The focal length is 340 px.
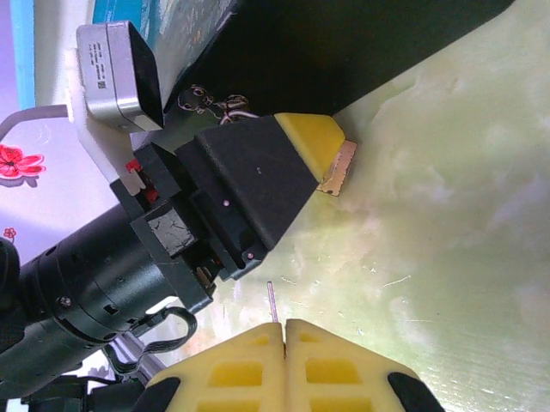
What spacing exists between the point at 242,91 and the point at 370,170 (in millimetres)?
74

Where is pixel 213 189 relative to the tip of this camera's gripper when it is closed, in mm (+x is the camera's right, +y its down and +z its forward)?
(-27, -43, 41)

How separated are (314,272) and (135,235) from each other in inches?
4.04

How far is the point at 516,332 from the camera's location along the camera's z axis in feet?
0.359

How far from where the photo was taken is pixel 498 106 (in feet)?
0.396

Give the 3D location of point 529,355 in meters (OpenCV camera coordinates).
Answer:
(0.081, 0.048, 0.106)

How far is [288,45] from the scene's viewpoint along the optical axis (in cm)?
13.1

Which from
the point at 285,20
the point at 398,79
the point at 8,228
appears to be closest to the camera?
the point at 285,20

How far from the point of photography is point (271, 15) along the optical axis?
116 millimetres

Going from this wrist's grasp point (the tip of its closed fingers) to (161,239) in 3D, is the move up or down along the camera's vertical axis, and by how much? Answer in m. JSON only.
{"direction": "up", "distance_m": 0.024}

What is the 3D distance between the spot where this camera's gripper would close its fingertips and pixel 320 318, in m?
0.102

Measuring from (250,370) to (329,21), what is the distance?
0.116 m

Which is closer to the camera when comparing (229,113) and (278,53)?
(278,53)

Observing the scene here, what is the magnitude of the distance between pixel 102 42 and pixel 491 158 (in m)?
0.159

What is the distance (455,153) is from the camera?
5.21 inches

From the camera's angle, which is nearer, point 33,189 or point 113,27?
point 113,27

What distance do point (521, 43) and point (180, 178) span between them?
0.134 meters

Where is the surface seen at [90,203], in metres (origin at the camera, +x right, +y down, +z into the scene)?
(-0.423, -0.006, 0.752)

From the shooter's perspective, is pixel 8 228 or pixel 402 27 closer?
pixel 402 27

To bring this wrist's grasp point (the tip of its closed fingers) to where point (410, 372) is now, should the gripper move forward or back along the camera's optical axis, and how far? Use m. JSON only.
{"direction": "back", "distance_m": 0.029}

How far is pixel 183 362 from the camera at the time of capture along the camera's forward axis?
0.070 meters

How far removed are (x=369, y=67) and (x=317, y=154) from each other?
0.047 m

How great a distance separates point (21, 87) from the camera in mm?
390

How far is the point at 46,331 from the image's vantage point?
14.3 cm

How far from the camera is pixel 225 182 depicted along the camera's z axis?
0.132 metres

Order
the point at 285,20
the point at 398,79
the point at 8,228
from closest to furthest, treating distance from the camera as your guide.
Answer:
the point at 285,20
the point at 398,79
the point at 8,228

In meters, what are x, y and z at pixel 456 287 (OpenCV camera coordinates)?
(0.069, 0.031, 0.127)
